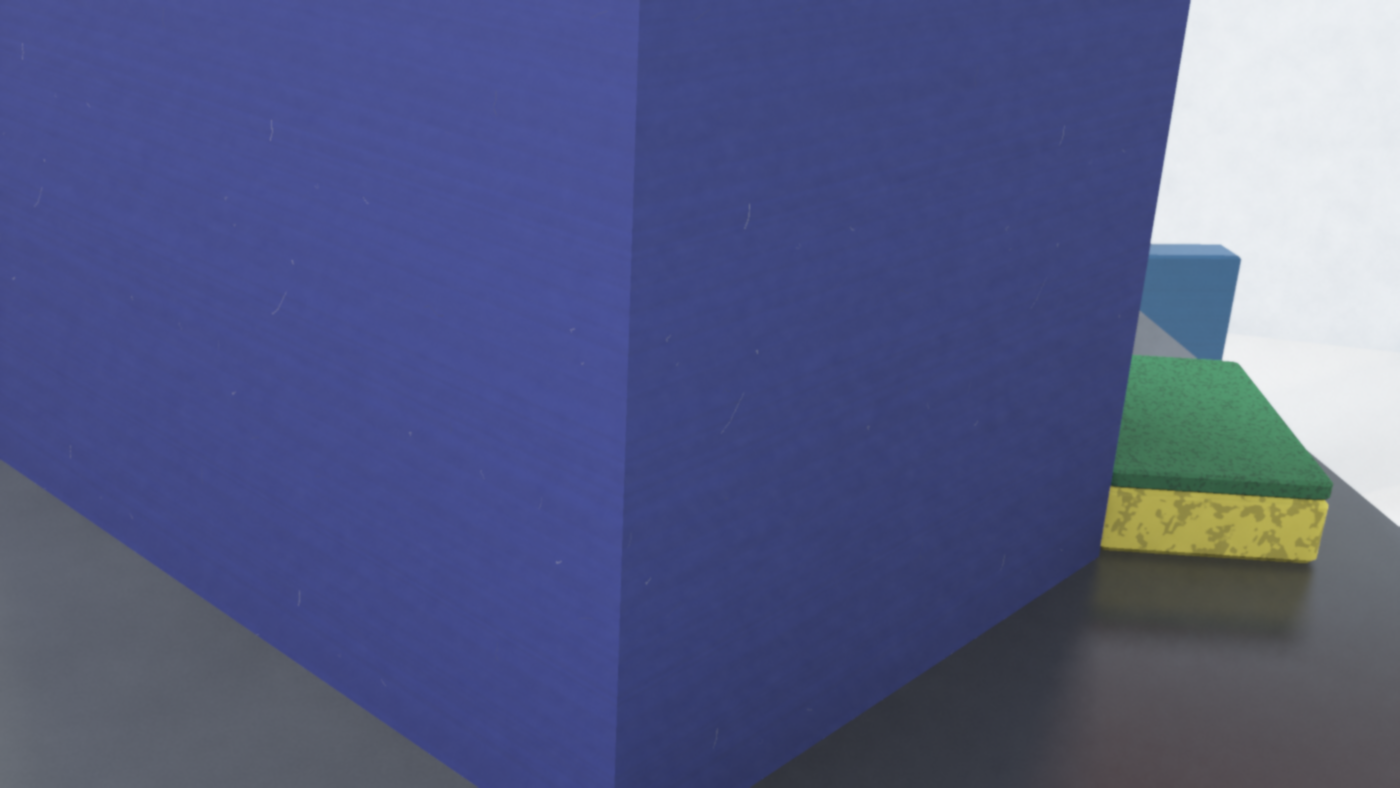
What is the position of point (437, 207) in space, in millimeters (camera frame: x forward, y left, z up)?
(288, 50, 35)

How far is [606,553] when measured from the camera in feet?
0.917

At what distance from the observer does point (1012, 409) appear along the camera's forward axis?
0.376 meters

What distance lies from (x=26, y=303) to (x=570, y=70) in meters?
0.242

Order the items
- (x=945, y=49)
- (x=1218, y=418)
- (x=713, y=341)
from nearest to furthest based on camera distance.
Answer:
(x=713, y=341)
(x=945, y=49)
(x=1218, y=418)

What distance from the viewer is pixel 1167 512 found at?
1.443 feet

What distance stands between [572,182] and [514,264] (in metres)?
0.024

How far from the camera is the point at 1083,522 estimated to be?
428 millimetres

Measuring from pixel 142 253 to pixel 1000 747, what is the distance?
9.39 inches

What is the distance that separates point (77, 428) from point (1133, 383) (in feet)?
1.072

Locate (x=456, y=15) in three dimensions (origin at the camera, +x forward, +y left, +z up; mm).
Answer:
(270, 43, 67)

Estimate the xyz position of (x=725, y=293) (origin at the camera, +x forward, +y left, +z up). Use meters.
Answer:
(0.277, -0.005, 0.018)

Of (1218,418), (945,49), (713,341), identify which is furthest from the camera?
(1218,418)

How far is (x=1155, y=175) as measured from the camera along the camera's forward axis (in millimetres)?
398

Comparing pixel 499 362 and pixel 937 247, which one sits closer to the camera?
pixel 499 362

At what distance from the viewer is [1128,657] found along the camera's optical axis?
1.287 feet

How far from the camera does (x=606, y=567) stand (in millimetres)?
281

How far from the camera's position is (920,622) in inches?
14.64

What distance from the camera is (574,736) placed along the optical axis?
0.987 ft

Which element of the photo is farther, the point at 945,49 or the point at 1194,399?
the point at 1194,399

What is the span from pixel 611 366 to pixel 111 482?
0.700 ft

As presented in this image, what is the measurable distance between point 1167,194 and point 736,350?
2995 millimetres

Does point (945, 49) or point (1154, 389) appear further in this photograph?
point (1154, 389)
